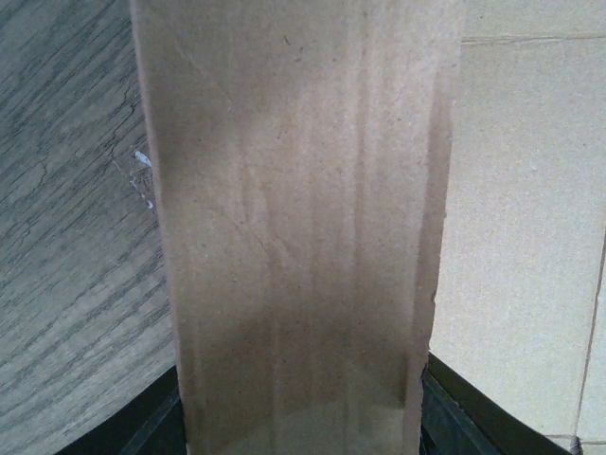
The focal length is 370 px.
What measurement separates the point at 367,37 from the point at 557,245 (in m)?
0.141

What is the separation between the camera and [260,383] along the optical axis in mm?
69

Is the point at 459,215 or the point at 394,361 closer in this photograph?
the point at 394,361

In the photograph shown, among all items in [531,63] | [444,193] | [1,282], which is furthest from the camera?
[1,282]

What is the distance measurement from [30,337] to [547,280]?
0.753 ft

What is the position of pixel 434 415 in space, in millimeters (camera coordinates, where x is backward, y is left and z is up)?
(-67, -23, -34)

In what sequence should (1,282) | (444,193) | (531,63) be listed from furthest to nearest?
(1,282), (531,63), (444,193)

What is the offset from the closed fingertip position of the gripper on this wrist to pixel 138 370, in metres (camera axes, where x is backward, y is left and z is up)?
(-0.074, 0.078, -0.029)

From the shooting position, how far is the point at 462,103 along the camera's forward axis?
141 millimetres

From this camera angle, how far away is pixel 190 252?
0.200 ft

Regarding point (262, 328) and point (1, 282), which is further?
point (1, 282)

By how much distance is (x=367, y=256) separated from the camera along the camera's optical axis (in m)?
0.064

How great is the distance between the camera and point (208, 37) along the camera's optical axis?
0.177 ft

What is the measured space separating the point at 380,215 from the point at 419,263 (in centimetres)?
1.2

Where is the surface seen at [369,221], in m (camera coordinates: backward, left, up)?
(-0.063, -0.011, 0.002)

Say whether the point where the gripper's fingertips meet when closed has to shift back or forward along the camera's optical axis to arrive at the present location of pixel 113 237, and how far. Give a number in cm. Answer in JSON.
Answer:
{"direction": "forward", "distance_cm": 6.1}

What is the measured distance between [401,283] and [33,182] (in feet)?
0.517

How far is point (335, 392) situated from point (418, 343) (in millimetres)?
19

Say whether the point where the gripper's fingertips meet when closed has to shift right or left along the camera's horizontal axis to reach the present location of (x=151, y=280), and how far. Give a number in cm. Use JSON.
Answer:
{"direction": "left", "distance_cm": 6.7}

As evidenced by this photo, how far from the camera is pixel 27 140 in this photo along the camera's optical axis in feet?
0.484

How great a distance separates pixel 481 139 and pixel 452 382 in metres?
0.106

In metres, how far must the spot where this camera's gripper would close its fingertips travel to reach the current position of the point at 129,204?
0.104

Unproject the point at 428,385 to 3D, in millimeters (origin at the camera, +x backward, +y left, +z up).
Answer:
(-70, -23, -29)

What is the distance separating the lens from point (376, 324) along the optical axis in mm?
68

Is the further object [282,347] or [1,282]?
[1,282]

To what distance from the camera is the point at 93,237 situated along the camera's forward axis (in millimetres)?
156

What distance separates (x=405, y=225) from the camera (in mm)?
63
